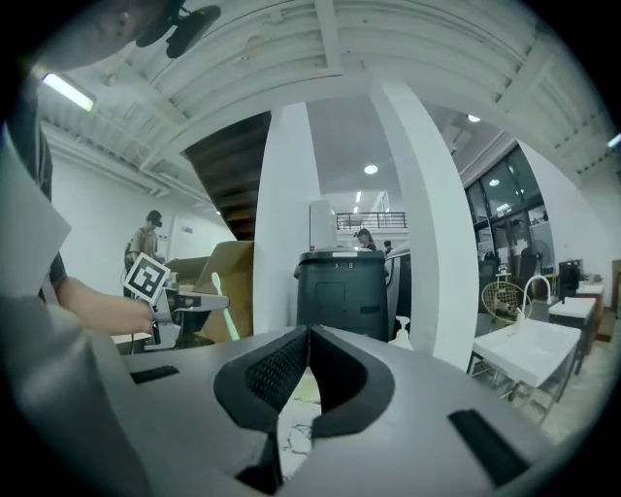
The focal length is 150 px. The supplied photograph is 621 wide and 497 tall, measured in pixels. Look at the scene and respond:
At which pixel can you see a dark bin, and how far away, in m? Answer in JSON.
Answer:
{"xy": [348, 290], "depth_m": 0.781}

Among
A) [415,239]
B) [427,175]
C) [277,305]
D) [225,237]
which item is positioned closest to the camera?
[427,175]

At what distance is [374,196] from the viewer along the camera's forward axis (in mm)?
6057

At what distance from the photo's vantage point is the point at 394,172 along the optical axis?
4.891 m

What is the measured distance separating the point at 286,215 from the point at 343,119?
164.23 inches

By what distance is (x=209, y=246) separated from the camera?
3182 mm

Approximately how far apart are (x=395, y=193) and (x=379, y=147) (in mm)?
2602

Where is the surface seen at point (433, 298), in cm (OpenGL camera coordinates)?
(46.6, -18.2, -45.4)

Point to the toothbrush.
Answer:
(230, 325)

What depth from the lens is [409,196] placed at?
2.053 ft

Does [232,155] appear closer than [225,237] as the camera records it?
Yes

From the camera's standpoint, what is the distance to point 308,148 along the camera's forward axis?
2047 millimetres

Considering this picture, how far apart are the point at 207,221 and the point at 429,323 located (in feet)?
13.554

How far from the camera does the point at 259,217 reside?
0.849m

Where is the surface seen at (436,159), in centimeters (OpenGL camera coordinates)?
(55.9, 41.3, -47.5)

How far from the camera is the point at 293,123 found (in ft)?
4.207

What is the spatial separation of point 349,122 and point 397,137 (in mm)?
4097

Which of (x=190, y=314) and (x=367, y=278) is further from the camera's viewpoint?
(x=367, y=278)

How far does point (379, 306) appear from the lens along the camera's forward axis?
2.508 ft
